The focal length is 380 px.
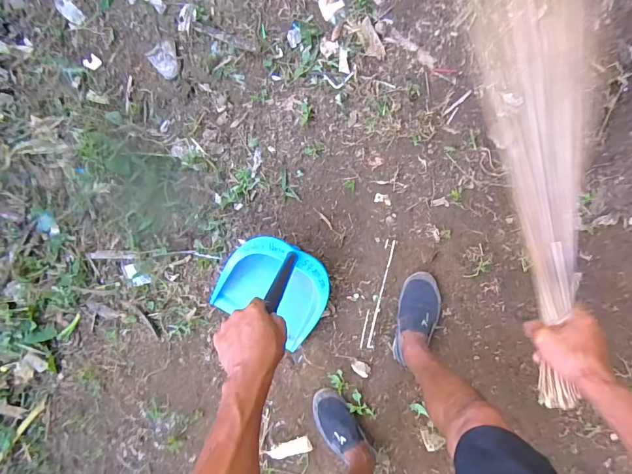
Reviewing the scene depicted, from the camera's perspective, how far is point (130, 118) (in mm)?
1060

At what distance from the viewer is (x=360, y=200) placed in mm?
1083

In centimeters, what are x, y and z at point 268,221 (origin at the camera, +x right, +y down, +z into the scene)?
(-14.0, -4.5, 110.9)

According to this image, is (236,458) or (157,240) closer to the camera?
(236,458)

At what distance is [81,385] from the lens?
1.19 m

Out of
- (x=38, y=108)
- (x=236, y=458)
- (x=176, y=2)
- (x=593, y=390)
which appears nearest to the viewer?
(x=236, y=458)

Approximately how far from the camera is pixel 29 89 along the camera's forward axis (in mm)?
1079

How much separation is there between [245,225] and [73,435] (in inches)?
34.18

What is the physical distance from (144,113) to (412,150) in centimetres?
75.0

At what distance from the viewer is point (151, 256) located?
108.9 centimetres

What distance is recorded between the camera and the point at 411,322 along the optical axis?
41.70 inches

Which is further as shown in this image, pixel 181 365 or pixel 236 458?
pixel 181 365

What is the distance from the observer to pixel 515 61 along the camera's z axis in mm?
983

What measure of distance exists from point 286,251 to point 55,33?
34.49 inches

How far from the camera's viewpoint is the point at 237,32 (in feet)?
3.25

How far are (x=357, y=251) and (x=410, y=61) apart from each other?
0.53 metres

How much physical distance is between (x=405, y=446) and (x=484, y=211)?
0.72m

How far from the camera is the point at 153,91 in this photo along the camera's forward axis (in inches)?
41.04

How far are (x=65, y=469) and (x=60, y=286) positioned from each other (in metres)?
0.58

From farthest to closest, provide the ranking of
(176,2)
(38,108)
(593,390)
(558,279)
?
(38,108)
(176,2)
(558,279)
(593,390)

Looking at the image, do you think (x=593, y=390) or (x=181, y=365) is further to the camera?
(x=181, y=365)

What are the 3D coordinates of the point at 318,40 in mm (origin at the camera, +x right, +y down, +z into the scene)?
(8, -515, 1001)

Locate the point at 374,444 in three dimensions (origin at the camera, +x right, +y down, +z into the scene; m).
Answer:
(0.171, 0.607, 1.117)
